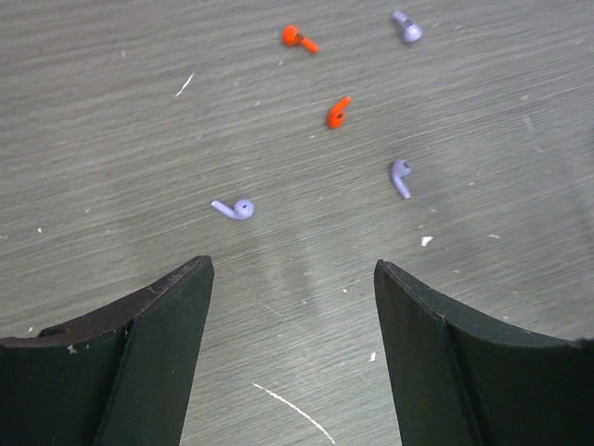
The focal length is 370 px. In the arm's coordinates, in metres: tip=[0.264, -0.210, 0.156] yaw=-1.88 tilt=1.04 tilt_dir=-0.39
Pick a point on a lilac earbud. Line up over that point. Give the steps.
Lilac earbud: pixel (242, 211)
Spot straight below the gripper: (269, 272)
Gap right in the image ≈ -0.022 m
Gap up in the image ≈ 0.046 m
Image right, in the arm's axes = (cos(yaw), sin(yaw)) = (cos(-1.88), sin(-1.88)) = (-0.304, -0.953)
Image up, in the arm's axes = (-sin(yaw), cos(yaw)) = (0.953, -0.304)
Move = gap right · image right + gap up · image up = -0.022 · (-0.304, -0.953) + 0.046 · (0.953, -0.304) = (0.051, 0.007) m
Target = tip + move = (0.264, -0.210) + (0.051, 0.007) = (0.315, -0.203) m
Length of the move = √(0.051² + 0.007²) = 0.051 m
Lined up before the move (within 0.02 m)? 0.051 ≥ 0.02, so no
